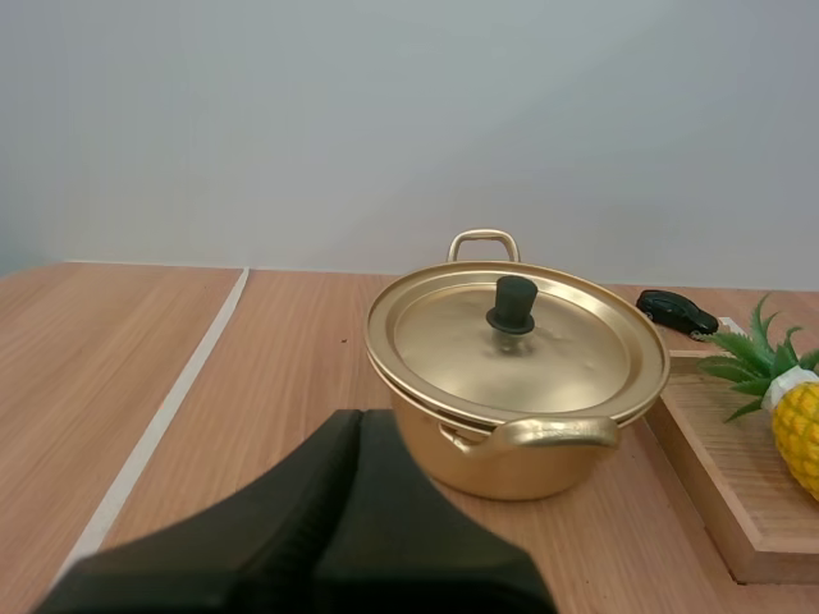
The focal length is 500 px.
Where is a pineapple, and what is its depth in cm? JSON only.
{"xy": [765, 371], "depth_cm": 30.8}
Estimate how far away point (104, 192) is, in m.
0.456
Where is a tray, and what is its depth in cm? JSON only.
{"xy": [760, 518], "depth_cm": 26.0}
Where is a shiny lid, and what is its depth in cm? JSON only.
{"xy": [456, 335], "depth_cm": 28.0}
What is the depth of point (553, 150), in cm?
43.8
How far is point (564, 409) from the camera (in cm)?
23.6
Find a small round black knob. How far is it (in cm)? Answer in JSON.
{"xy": [516, 293], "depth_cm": 27.1}
